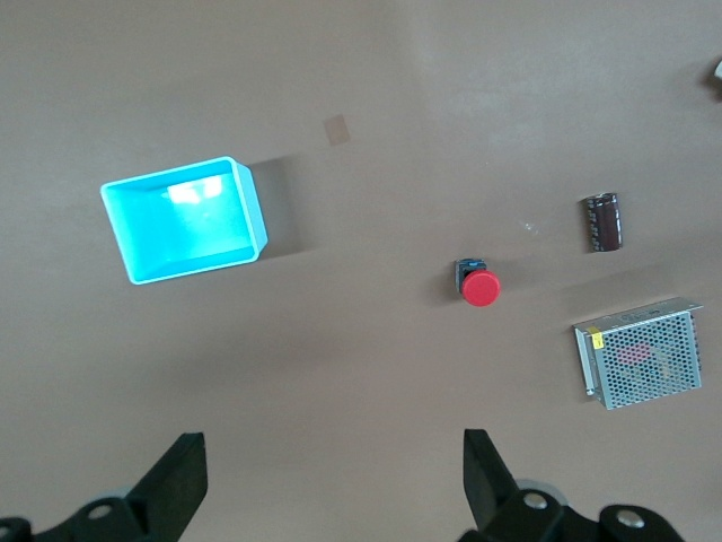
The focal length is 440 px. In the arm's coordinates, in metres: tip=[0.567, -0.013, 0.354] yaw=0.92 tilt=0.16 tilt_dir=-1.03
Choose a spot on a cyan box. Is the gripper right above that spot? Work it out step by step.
Cyan box: pixel (170, 172)
Where the gripper would land: (373, 257)
Error right in the image ≈ -0.201 m
Error up in the image ≈ 0.104 m
Image right, in the arm's axes = (cos(yaw), sin(yaw)) = (cos(0.92), sin(0.92)) = (0.606, 0.796)
Image up, in the arm's axes = (-sin(yaw), cos(yaw)) = (-0.796, 0.606)
Move = error right × image right + error up × image up = -0.201 × (0.606, 0.796) + 0.104 × (-0.796, 0.606) = (-0.205, -0.097) m
Target = tip + move = (0.567, -0.013) + (-0.205, -0.097) = (0.362, -0.110) m
Length of the move = √((-0.205)² + (-0.097)²) = 0.227 m
Lined up (within 0.02 m)? 0.227 ≥ 0.02, so no
